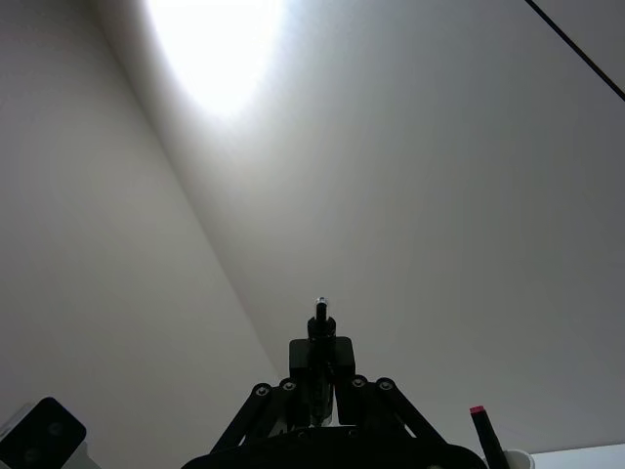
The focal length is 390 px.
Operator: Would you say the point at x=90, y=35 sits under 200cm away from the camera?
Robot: Yep
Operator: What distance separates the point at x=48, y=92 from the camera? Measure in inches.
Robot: 36.8in.
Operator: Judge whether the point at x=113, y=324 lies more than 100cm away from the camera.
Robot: Nope
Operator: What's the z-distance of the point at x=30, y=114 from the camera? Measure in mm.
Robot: It's about 887mm away.
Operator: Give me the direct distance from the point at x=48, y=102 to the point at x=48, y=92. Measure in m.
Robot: Straight line: 0.031m.
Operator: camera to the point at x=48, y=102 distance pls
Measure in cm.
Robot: The depth is 92.3cm.
